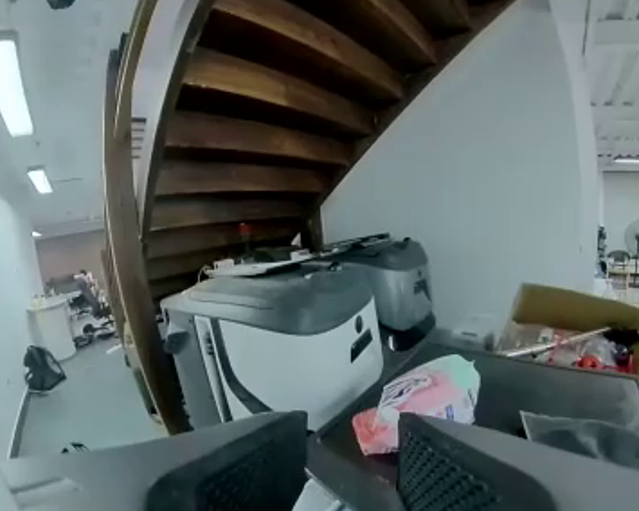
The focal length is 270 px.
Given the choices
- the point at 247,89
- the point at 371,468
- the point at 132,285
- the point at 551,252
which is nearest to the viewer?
the point at 371,468

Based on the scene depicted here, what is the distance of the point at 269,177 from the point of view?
5.334ft

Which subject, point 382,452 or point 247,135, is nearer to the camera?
point 382,452

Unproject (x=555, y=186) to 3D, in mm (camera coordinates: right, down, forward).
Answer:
(1162, -381, 1058)

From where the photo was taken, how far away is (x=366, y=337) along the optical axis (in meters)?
0.81

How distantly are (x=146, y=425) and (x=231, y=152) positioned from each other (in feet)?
6.33

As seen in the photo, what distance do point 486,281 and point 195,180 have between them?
5.455 ft

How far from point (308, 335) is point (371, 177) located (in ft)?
4.49

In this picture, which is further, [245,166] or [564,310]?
[245,166]

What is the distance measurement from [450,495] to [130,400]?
2.78 m

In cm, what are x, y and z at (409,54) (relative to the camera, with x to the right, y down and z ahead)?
(43.2, -105.2, 120.4)

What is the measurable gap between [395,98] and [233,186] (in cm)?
103.8

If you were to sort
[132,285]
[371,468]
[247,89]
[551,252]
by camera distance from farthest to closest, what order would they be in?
[132,285] → [551,252] → [247,89] → [371,468]

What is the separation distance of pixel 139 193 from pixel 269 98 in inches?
30.66

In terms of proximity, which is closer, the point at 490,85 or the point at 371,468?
the point at 371,468

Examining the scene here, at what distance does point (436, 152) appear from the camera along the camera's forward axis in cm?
142.8

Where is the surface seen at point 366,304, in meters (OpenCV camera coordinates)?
(0.145, 0.154, 0.826)

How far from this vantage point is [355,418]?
1.434 feet

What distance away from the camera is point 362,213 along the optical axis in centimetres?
184.3

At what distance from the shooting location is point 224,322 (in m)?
0.68

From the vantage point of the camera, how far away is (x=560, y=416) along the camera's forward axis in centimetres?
32.6

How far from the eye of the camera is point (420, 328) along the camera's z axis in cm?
132.7

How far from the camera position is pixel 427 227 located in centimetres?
154.9
